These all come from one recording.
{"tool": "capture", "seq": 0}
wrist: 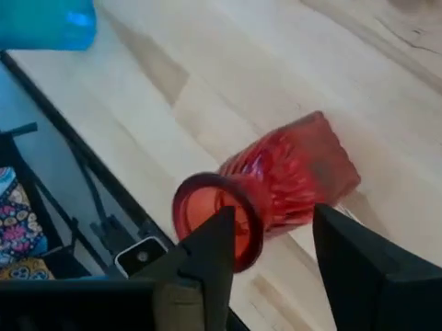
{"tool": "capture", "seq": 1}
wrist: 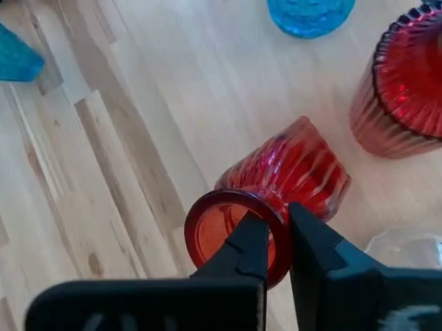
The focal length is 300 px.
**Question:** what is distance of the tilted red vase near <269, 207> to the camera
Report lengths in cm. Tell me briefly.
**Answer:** About 9.5 cm.

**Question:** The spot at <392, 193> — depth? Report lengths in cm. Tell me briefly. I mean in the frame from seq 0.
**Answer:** 16.7 cm, roughly.

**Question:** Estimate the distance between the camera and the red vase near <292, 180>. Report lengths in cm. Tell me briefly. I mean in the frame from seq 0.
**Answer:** Depth: 12.3 cm.

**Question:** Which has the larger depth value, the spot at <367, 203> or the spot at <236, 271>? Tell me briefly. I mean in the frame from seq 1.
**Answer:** Probably the spot at <367, 203>.

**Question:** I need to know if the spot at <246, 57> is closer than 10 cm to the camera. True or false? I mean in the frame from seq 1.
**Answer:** false

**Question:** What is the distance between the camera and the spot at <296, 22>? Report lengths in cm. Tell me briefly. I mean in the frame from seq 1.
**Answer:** That's 19.6 cm.

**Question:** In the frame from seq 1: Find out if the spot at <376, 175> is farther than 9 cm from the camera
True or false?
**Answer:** true

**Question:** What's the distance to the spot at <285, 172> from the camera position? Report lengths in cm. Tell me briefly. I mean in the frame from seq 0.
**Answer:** About 12.2 cm.

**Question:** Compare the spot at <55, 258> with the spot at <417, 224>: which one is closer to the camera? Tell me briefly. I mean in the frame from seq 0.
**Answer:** That's the spot at <417, 224>.

